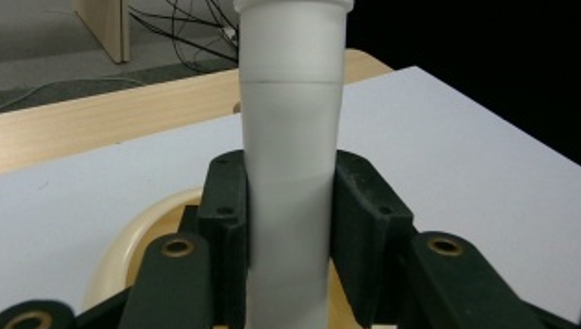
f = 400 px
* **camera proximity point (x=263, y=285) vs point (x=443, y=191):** point (x=263, y=285)
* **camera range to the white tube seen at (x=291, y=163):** 8.6 cm
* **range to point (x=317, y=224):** 9.1 cm
